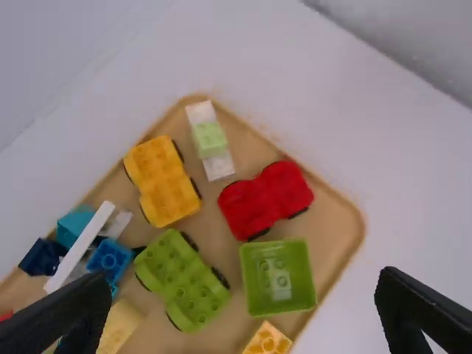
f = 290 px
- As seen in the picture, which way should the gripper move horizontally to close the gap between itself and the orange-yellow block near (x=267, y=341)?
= right
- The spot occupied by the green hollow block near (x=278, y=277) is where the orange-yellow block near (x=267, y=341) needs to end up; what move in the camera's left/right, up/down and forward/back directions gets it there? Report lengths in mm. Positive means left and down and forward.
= (-11, -59, 8)
